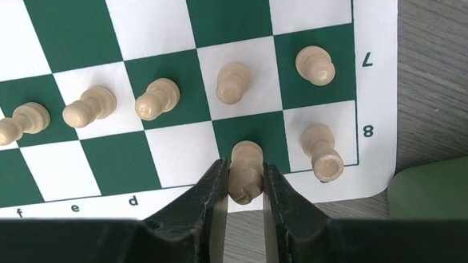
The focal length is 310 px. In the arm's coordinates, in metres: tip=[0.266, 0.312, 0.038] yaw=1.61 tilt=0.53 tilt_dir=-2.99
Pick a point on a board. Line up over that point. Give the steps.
Board: pixel (116, 16)
Spot straight below the gripper: (245, 171)
Offset right in the image: about -0.061 m
Offset up in the image: about 0.069 m
Image right, in the arm's axes = (cos(yaw), sin(yaw)) = (cos(1.61), sin(1.61)) = (-0.039, 0.999)
Image up, in the arm's axes = (-sin(yaw), cos(yaw)) = (-0.999, -0.039)
Move = offset right * image right + offset up * image up = -0.061 * (-0.039, 0.999) + 0.069 * (-0.999, -0.039) = (-0.067, -0.064) m
Target = tip + move = (0.266, 0.312) + (-0.067, -0.064) = (0.199, 0.248) m
Length of the move = sqrt((-0.067)^2 + (-0.064)^2) = 0.093 m
Lined up already (within 0.02 m)? 0.093 >= 0.02, so no
